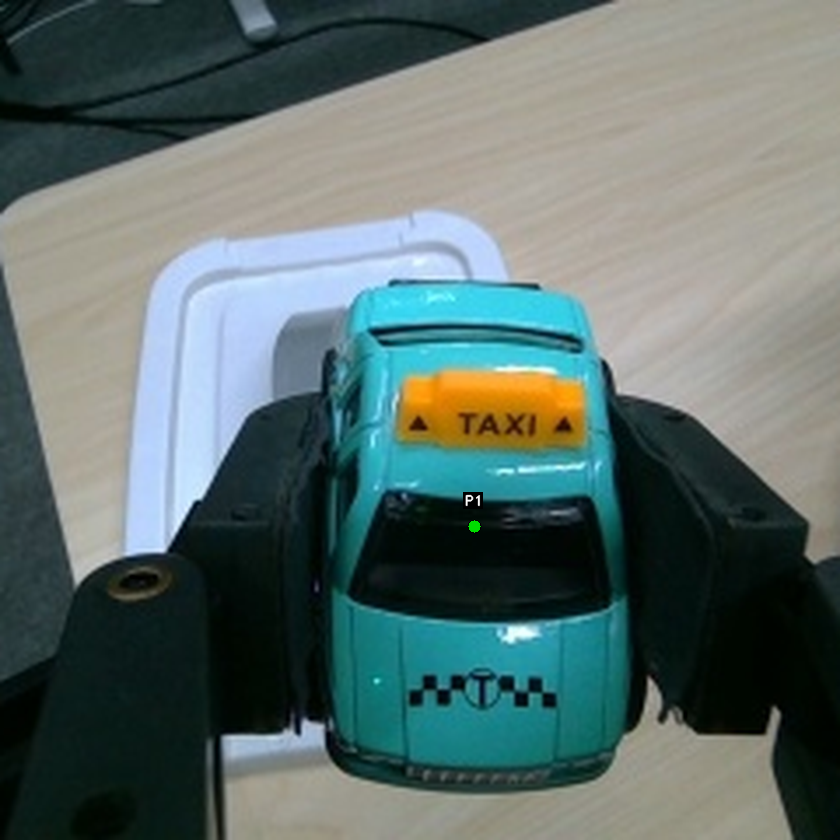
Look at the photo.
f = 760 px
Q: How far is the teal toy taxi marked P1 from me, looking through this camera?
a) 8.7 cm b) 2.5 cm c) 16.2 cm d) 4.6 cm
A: a
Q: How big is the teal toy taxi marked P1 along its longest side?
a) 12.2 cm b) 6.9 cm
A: b
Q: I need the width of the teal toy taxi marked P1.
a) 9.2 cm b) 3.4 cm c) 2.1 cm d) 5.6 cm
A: b
